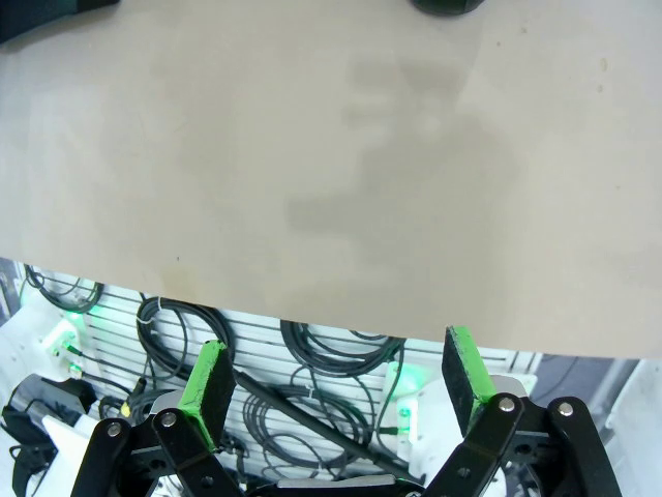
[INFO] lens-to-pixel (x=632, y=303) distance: 30.0 cm.
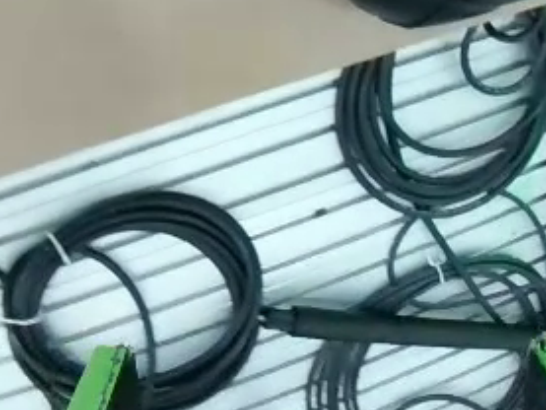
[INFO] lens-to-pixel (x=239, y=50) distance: 29.0 cm.
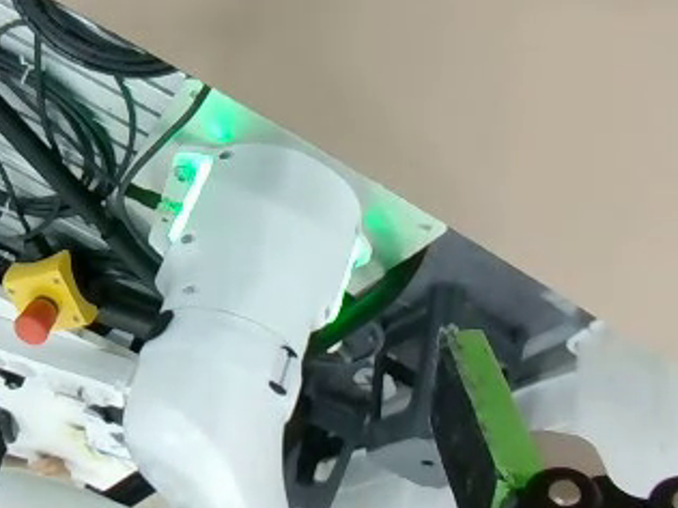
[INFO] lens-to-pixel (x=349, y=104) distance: 35.9 cm.
